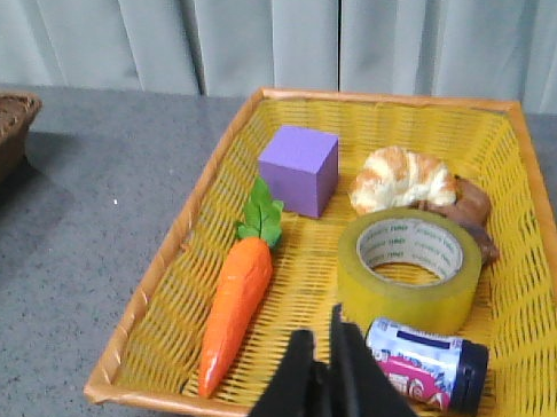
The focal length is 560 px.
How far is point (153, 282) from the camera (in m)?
0.404
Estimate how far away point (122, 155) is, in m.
0.664
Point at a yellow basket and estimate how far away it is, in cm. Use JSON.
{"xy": [171, 256], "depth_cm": 43.3}
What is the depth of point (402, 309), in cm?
39.6
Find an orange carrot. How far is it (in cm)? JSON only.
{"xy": [234, 303], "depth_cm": 42.2}
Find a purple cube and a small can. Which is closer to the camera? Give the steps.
Purple cube: at (298, 170), depth ≈ 50.4 cm
Small can: at (426, 366), depth ≈ 35.7 cm
Compare the depths: 35.7 < 50.4
Closer: small can
